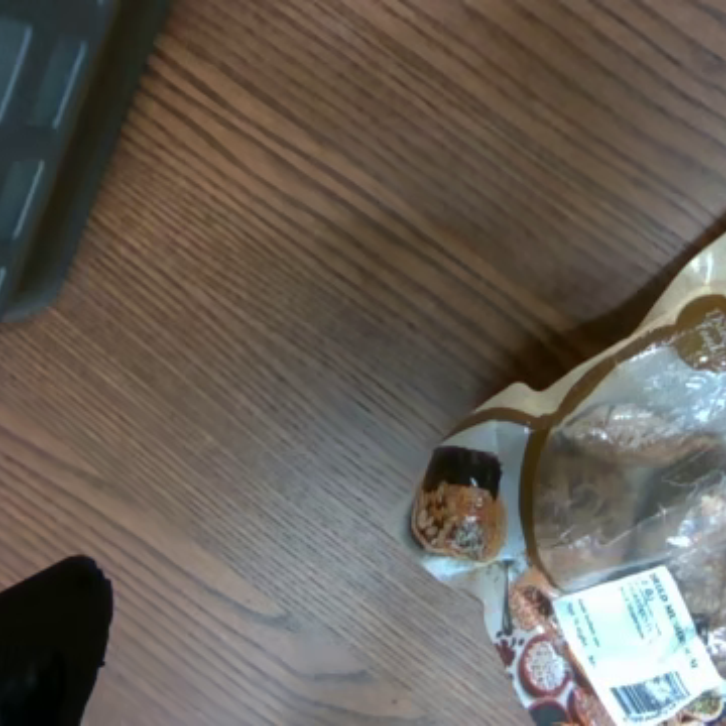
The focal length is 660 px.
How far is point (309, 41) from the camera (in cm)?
21.8
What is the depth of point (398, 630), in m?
0.259
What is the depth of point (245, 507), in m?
0.261
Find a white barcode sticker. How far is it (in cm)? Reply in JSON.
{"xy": [638, 648], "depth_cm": 20.9}
